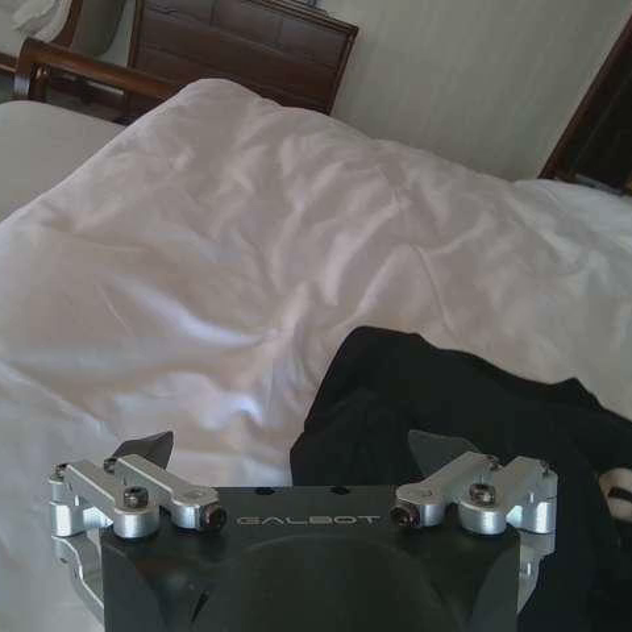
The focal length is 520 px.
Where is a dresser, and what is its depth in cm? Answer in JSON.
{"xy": [283, 49], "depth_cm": 271.0}
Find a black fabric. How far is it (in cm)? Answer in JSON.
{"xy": [391, 385], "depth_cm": 39.3}
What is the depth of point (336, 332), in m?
0.50
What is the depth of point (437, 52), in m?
3.10
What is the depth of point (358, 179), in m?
0.97
